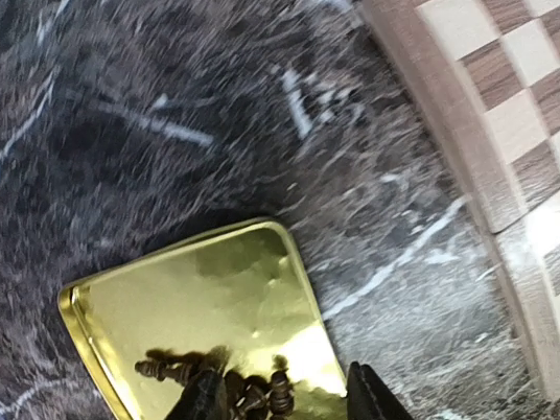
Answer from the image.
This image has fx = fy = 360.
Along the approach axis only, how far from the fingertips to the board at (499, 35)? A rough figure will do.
In the gripper's forward direction, the gap from the tips to the board measures 4 inches.
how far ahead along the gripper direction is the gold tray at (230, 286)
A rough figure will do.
Measured along the approach axis, the fingertips are short of the gold tray by 4 inches.
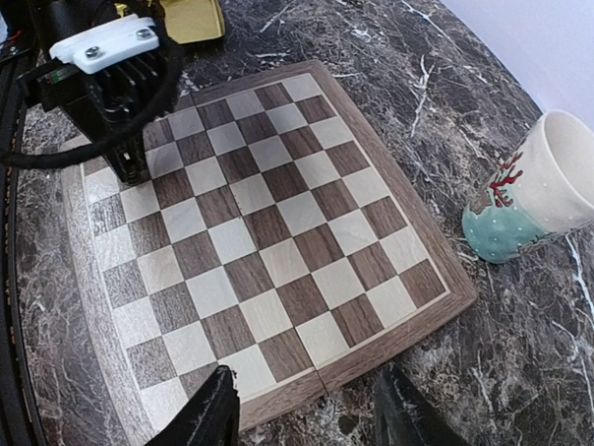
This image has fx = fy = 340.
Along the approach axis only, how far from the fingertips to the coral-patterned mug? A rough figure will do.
In the gripper's forward direction, the gap from the tips to the coral-patterned mug measures 4 inches.
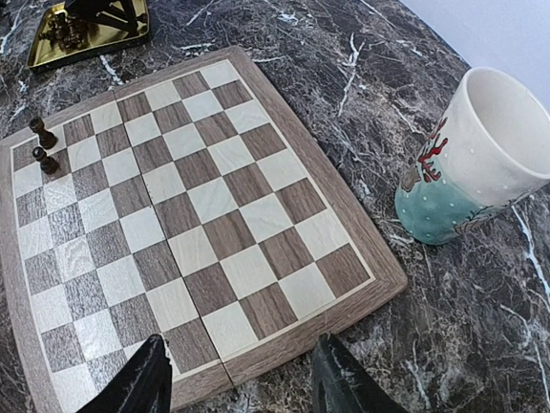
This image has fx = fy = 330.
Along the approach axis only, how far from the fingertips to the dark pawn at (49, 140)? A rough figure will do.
In the gripper's forward direction, the gap from the tips to the dark pawn at (49, 140) measures 8 inches.
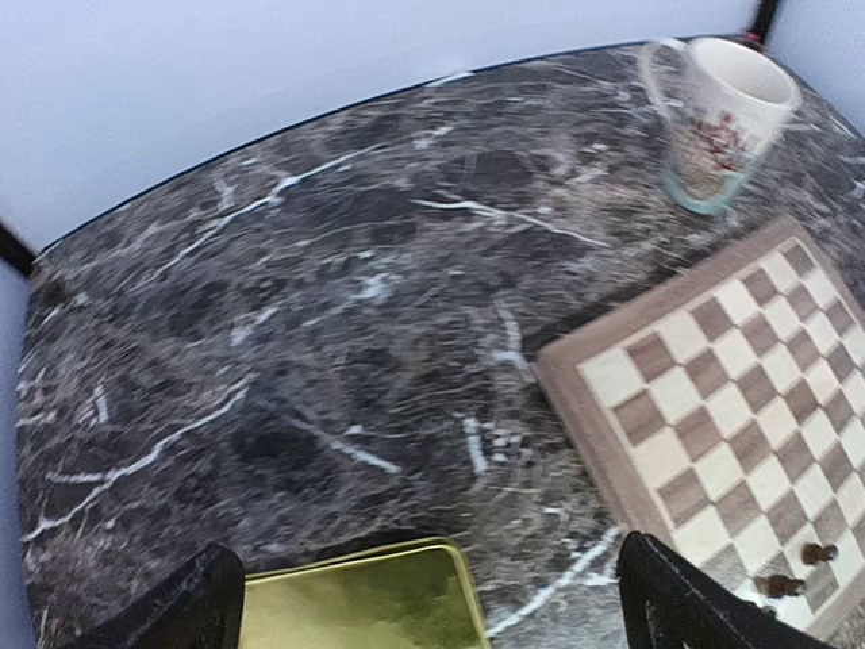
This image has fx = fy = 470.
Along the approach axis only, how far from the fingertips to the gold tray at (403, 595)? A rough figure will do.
In the gripper's forward direction, the gap from the tips to the gold tray measures 4 inches.
